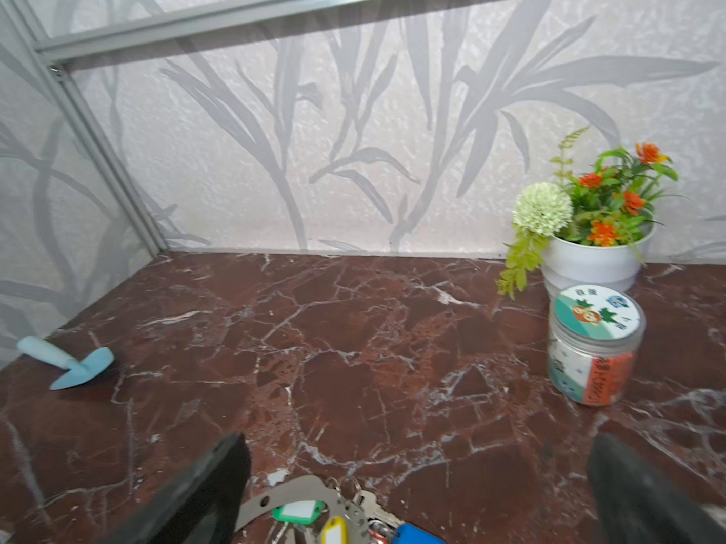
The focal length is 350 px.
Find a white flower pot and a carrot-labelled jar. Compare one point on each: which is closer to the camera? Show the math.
White flower pot: pixel (575, 263), depth ≈ 39.8 cm
Carrot-labelled jar: pixel (596, 318), depth ≈ 33.7 cm
Comparison: 33.7 < 39.8
Closer: carrot-labelled jar
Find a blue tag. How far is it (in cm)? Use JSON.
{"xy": [407, 536], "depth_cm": 29.1}
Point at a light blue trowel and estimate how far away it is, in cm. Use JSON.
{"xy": [83, 369], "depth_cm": 50.6}
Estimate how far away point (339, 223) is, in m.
0.690
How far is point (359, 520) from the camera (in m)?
0.307
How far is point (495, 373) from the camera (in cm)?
40.8
